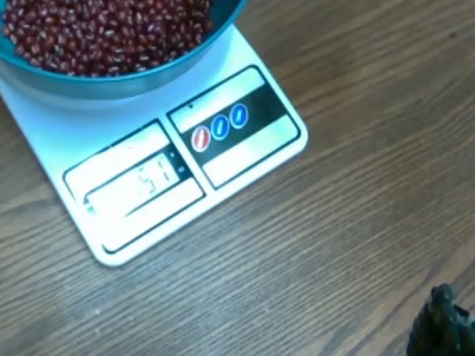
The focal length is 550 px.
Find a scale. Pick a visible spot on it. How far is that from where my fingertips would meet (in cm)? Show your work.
Where the fingertips would meet: pixel (158, 325), depth ≈ 9.5 cm
Scale: pixel (148, 156), depth ≈ 32.7 cm
Forward = object depth − fingertip depth = 32.7 − 9.5 = 23.2 cm
Right of the fingertips ≈ -0.8 cm
Down from the fingertips ≈ -2.0 cm
Straight-line distance = √(forward² + right² + down²) = √(23.2² + (-0.8)² + (-2.0)²) = 23.3 cm
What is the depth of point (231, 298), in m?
0.319
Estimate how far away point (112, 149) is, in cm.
32.6
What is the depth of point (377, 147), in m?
0.357
